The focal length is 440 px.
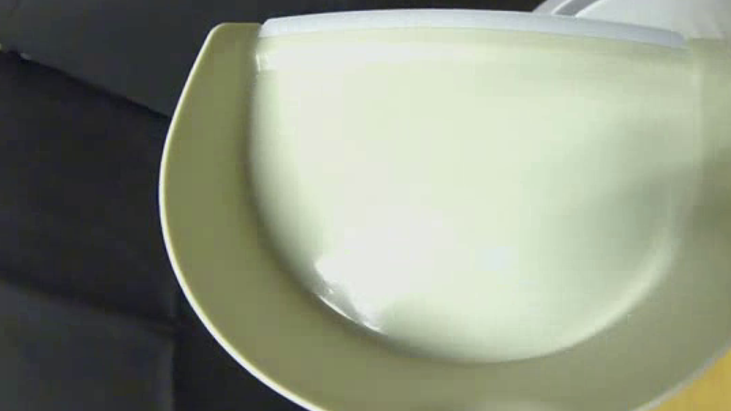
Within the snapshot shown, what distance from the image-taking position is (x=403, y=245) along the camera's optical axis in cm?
14.9

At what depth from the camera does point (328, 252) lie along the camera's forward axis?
15.6 cm

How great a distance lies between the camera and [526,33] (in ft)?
0.444

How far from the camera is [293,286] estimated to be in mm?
152

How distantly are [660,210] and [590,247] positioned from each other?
1.22 inches

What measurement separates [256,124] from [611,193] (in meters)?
0.135

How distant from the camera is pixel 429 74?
14.7 cm

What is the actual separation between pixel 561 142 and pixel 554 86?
0.023m

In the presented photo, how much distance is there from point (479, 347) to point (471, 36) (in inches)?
4.89

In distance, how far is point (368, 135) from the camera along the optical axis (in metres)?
0.154

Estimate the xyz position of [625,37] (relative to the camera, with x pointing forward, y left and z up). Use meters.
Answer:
(0.126, -0.090, 0.071)

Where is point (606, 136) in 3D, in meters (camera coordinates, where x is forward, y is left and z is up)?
(0.133, -0.083, 0.028)

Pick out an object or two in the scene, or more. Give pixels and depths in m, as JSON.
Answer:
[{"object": "dustpan", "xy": [475, 208], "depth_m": 0.144}]

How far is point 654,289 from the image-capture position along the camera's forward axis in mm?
122

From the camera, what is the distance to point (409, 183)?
0.150 meters
